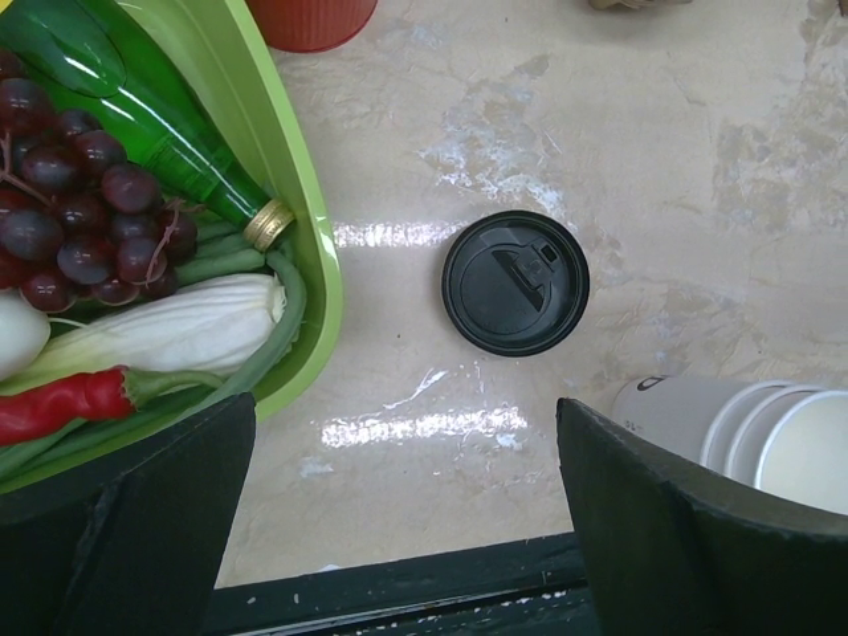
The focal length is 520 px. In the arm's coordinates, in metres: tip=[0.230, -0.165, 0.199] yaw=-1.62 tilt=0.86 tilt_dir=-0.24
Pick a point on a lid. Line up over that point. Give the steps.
Lid: pixel (517, 270)
Spot straight below the gripper: (353, 360)
Error right in the picture ~ 0.104 m
Error up in the picture ~ 0.058 m
Picture right, in the arm's axes = (cos(yaw), sin(yaw)) = (cos(-1.62), sin(-1.62)) = (-0.049, -0.999)
Picture up, in the arm's axes = (-sin(yaw), cos(yaw)) = (0.999, -0.049)
Move = error right * picture right + error up * picture up = 0.104 * (-0.049, -0.999) + 0.058 * (0.999, -0.049) = (0.053, -0.107) m
New position = tip + move = (0.230, -0.165) + (0.053, -0.107) = (0.283, -0.272) m
Distance to move = sqrt(0.053**2 + (-0.107)**2) = 0.119 m
Lined up before the move (within 0.02 m)? 0.119 >= 0.02, so no
